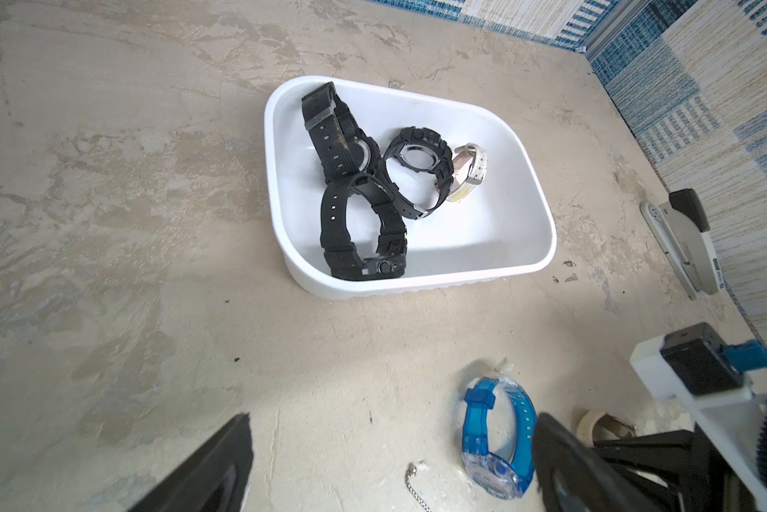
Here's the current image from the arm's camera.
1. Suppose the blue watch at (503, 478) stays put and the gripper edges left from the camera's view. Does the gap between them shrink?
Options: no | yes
no
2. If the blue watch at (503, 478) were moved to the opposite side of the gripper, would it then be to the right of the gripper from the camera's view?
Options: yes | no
no
